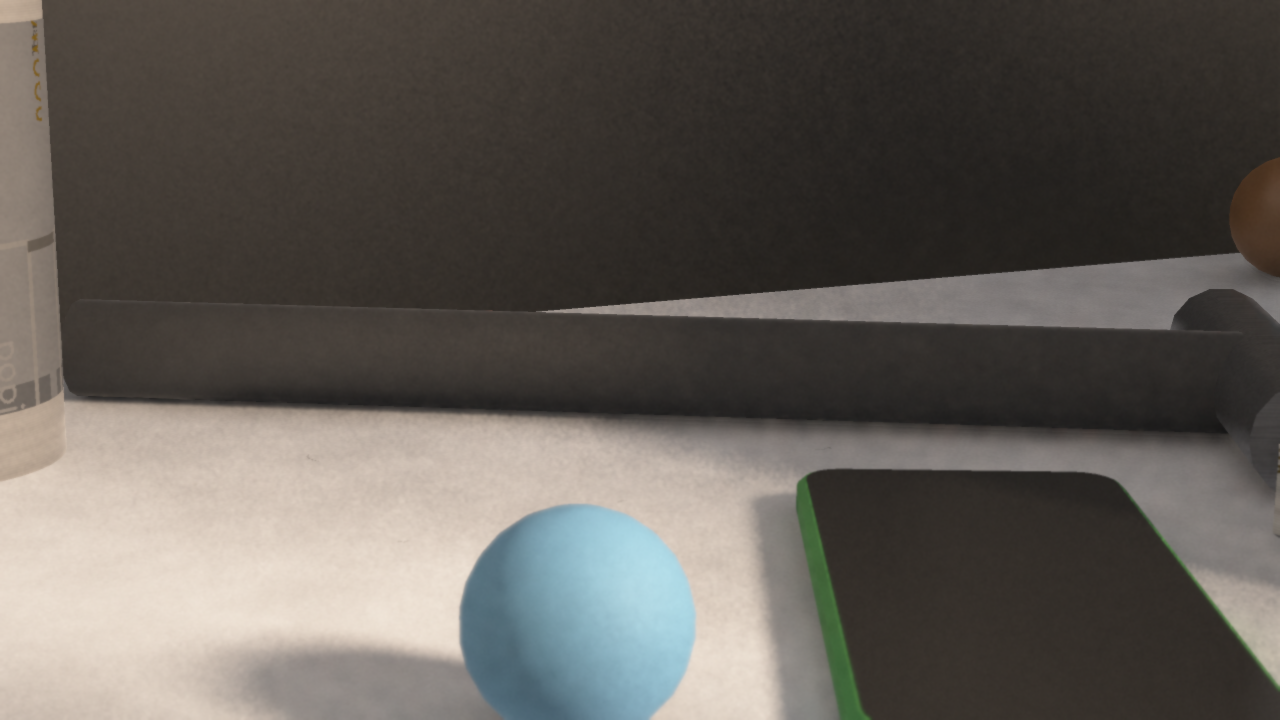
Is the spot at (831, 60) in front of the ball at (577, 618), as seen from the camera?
no
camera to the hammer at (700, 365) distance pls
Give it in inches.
Close to 19.4 inches.
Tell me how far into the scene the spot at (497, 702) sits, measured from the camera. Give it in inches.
Approximately 11.8 inches.
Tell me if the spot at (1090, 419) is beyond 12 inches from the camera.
yes
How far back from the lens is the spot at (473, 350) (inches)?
Close to 19.6 inches.
